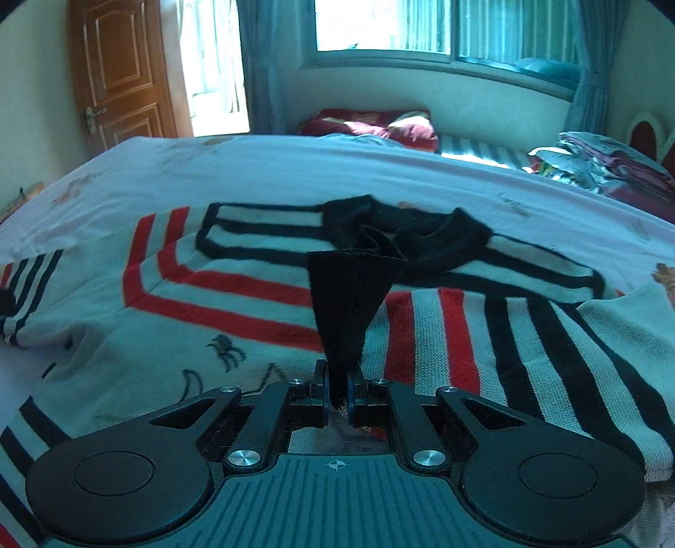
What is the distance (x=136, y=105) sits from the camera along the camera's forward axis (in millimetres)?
1587

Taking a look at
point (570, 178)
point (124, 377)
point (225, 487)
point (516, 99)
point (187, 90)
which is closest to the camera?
point (225, 487)

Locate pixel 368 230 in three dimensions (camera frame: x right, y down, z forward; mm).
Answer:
(26, -51, 260)

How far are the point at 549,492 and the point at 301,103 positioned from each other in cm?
199.1

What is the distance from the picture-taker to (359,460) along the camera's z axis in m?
0.057

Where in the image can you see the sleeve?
(506, 350)

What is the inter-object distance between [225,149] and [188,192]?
159 mm

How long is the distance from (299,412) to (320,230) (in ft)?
0.670

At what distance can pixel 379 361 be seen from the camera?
0.571 ft

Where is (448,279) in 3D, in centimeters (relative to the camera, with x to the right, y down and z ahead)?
(8.2, -0.9, 22.4)

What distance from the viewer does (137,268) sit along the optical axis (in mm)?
236

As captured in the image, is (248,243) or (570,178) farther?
(570,178)

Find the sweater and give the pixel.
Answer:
(236, 304)

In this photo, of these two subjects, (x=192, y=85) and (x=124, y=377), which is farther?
(x=192, y=85)

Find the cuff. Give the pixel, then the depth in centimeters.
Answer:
[349, 312], 11.5 centimeters

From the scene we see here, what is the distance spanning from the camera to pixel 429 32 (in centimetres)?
128.0

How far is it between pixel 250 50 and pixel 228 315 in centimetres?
187.2

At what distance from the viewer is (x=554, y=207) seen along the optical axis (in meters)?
0.312

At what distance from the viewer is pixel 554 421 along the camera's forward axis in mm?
130

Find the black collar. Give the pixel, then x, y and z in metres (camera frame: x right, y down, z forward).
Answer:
[404,232], at (0.056, -0.049, 0.254)

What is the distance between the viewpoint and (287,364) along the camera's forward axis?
6.85 inches
